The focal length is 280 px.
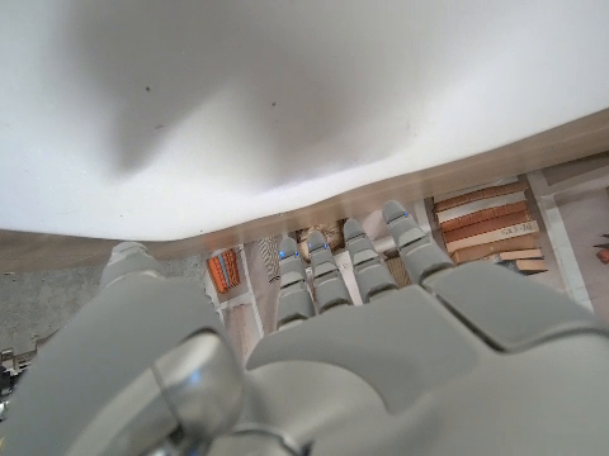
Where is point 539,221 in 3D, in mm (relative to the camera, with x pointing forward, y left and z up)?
(434, -353, 9)

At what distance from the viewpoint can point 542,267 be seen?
0.433 metres

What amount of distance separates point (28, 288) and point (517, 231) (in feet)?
3.351

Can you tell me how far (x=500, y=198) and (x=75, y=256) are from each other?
0.797 m

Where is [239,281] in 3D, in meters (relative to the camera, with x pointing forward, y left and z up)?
(0.894, 0.210, -0.159)

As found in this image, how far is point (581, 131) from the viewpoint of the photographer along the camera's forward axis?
29.4 cm

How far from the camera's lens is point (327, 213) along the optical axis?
0.538 metres

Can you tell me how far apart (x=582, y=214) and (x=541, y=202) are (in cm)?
4.9

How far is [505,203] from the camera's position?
1.525ft

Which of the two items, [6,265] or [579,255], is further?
[6,265]

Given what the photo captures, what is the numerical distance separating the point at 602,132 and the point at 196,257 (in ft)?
3.422

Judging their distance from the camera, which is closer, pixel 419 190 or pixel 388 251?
pixel 419 190

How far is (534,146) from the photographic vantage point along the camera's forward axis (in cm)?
31.6

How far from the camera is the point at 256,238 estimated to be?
763 mm

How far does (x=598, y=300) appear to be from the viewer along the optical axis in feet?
1.304

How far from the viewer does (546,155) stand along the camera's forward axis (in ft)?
1.203

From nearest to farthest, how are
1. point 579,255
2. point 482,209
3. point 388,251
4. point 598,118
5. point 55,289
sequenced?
point 598,118, point 579,255, point 482,209, point 388,251, point 55,289

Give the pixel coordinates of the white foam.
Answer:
[277, 103]
